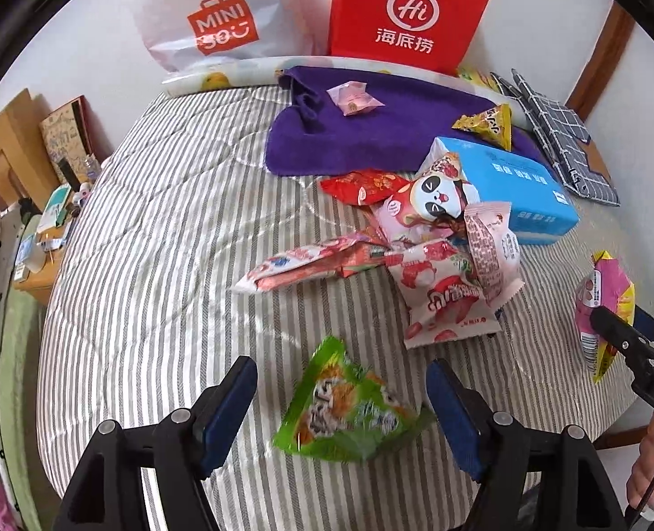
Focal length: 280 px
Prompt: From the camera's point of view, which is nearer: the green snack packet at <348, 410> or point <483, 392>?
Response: The green snack packet at <348, 410>

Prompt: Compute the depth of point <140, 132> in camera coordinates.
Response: 278 mm

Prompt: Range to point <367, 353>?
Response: 165 mm

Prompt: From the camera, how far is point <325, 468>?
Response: 126 mm

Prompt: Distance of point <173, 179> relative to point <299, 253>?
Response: 173 mm

